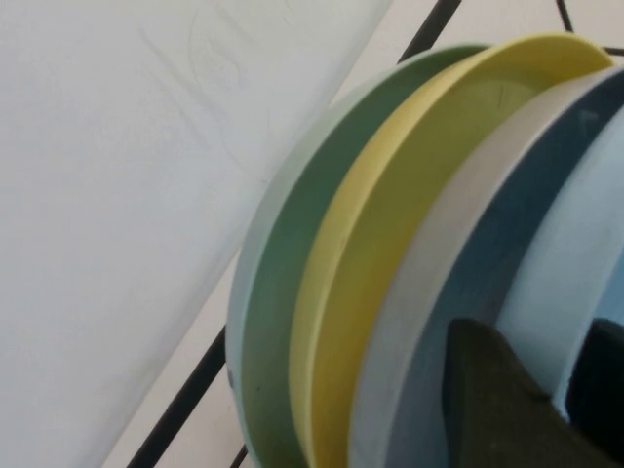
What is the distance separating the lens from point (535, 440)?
69mm

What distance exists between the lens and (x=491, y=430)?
72 millimetres

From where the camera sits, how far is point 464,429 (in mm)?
73

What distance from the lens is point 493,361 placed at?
9.4 centimetres

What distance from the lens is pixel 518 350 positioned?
0.102m

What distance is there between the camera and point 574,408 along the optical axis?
0.343 ft

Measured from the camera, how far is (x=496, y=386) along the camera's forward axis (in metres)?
0.085

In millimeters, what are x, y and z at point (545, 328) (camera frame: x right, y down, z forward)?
(40, 14, 98)

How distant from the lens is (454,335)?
11.0cm

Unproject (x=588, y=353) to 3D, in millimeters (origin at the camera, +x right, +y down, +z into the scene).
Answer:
(48, 19, 101)
